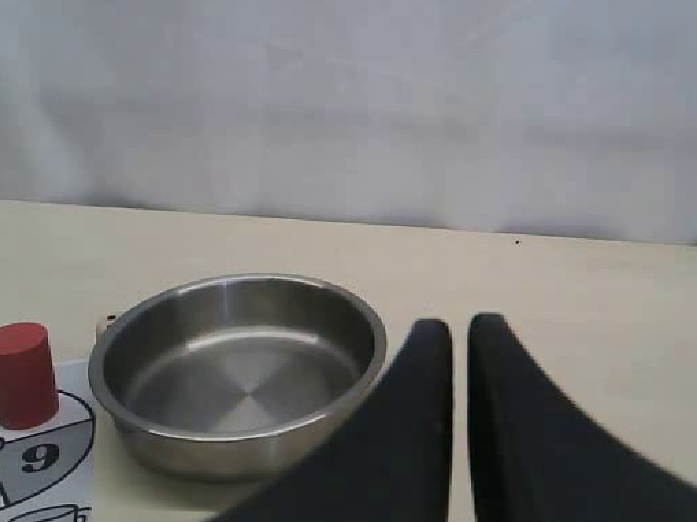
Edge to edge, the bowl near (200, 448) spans 16.7 centimetres.
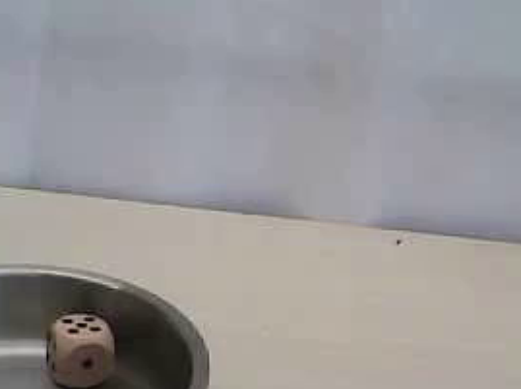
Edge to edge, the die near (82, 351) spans 3.2 centimetres.
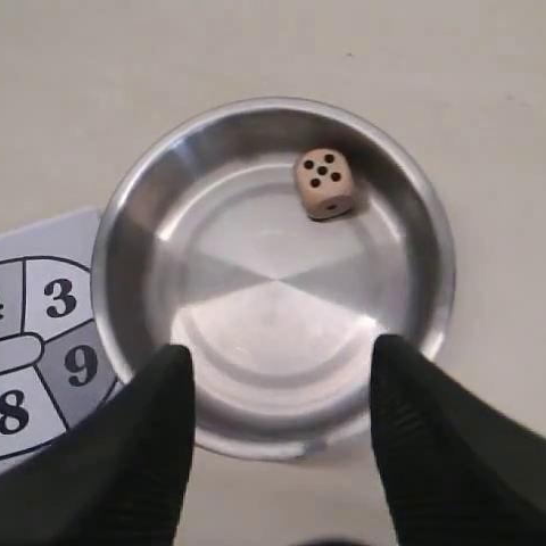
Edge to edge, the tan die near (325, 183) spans 3.0 centimetres.
